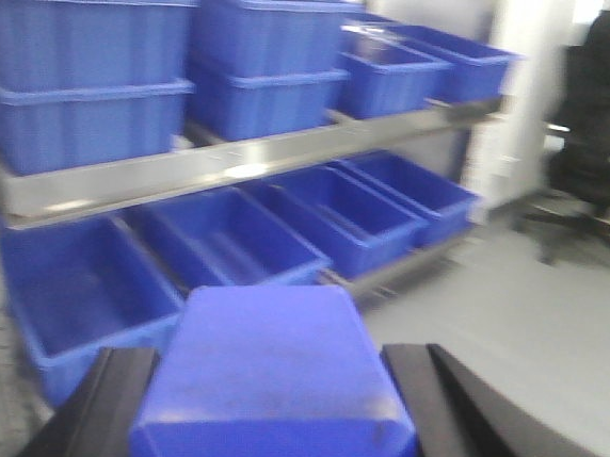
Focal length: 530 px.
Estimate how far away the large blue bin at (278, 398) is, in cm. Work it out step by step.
Actual span ≈ 4.0 cm
Opposite edges: (144, 398), (400, 398)
Apparent span = 400 - 144 = 256 px
Depth = focal length · actual span / apparent span = 530 · 4.0 / 256 = 8.3 cm
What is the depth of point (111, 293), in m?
1.54
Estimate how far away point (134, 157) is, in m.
0.99
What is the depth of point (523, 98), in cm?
300.7
